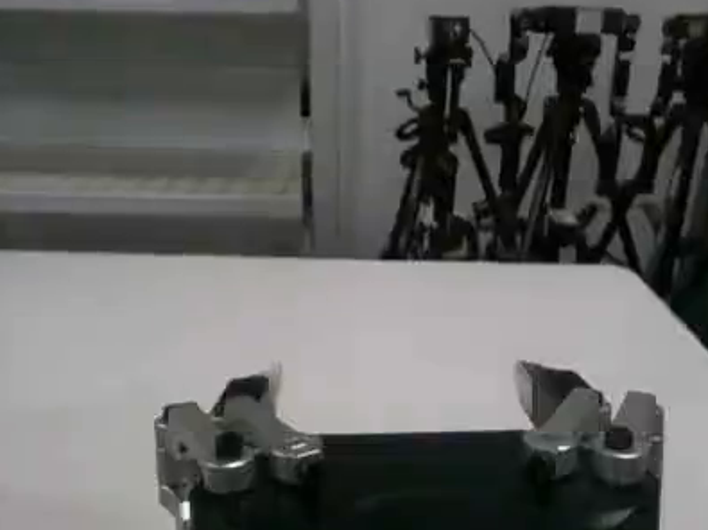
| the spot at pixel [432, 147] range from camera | 110 cm |
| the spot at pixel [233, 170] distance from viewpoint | 130 cm |
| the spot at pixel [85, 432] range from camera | 40 cm |
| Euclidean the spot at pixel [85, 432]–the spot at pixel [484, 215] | 95 cm |
